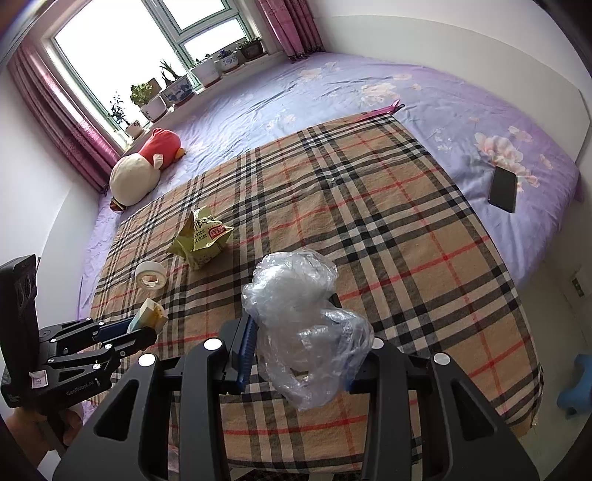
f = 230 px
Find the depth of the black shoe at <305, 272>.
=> No black shoe in view, so I can't say.
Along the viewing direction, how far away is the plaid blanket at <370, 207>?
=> 19.1 cm
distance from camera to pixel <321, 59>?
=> 121.0 cm
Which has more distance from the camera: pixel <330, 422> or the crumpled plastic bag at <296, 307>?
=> pixel <330, 422>
